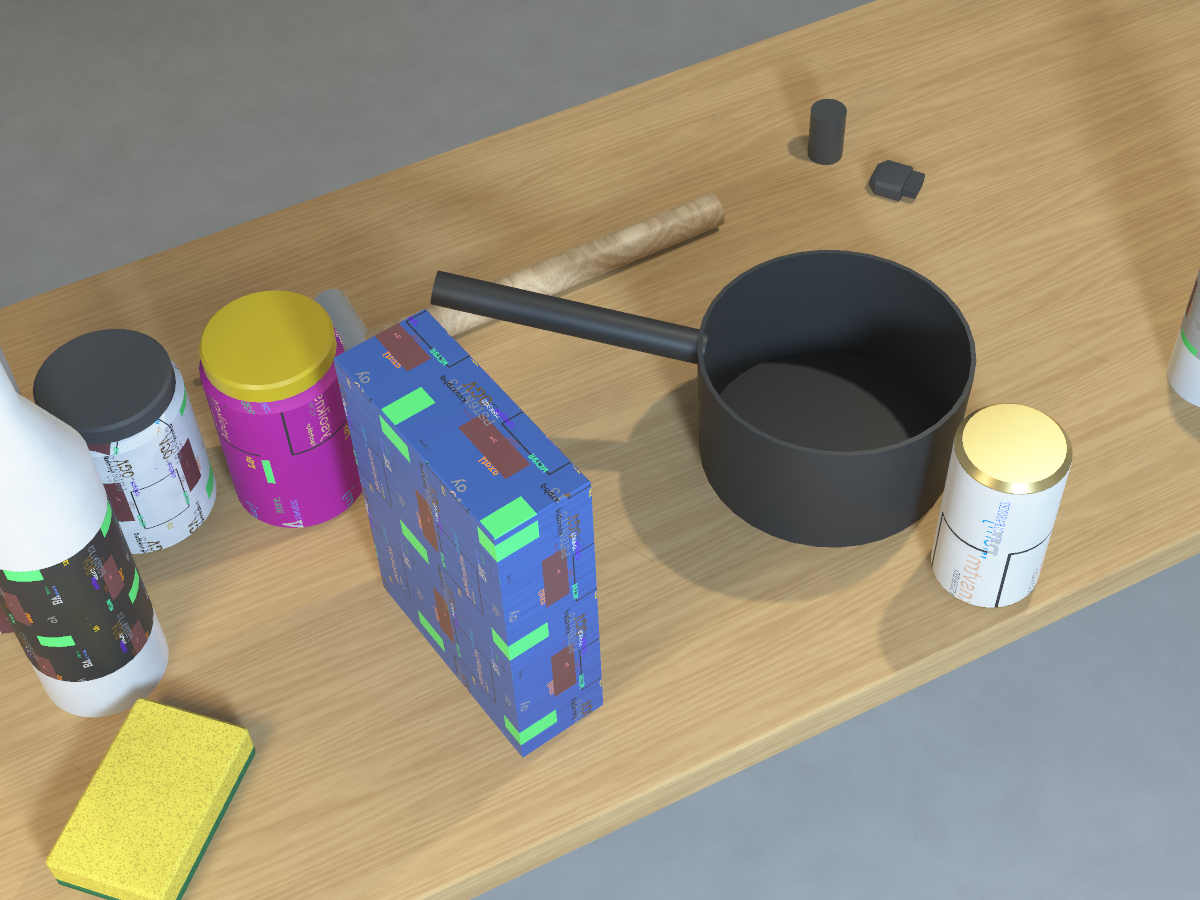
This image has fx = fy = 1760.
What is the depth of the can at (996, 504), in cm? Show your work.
Physical size: about 6.4 cm
Edges: (944, 491), (1054, 519)
Size in pixels = sqrt((1054 - 944)^2 + (519 - 491)^2) = 114 px
Distance from the camera = focal length * physical size / size in pixels = 1760 * 6.4 / 114 = 98.8 cm
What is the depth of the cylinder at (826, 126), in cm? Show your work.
Physical size: about 4.9 cm
Edges: (824, 164), (829, 99)
Size in pixels = sqrt((829 - 824)^2 + (164 - 99)^2) = 65 px
Distance from the camera = focal length * physical size / size in pixels = 1760 * 4.9 / 65 = 132.7 cm
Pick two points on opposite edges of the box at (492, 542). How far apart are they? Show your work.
Physical size: about 23.8 cm
Edges: (340, 354), (601, 675)
Size in pixels = sqrt((601 - 340)^2 + (675 - 354)^2) = 414 px
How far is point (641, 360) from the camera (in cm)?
120.2
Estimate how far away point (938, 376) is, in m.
1.144
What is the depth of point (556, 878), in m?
1.745
